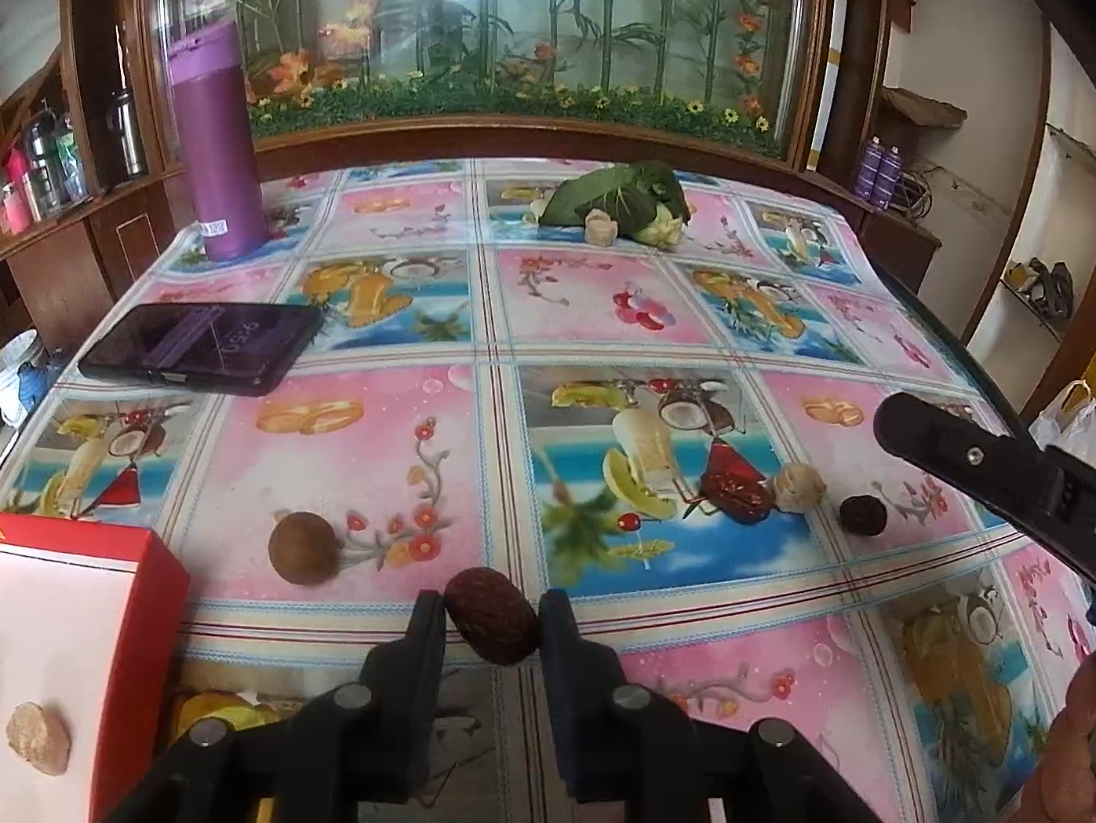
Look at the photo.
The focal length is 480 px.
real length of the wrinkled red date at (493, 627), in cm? About 2.8 centimeters.
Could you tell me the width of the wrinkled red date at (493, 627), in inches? Approximately 0.8 inches.
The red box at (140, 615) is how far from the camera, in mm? About 112 millimeters from the camera.
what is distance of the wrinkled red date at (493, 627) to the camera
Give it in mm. Depth: 117 millimeters.
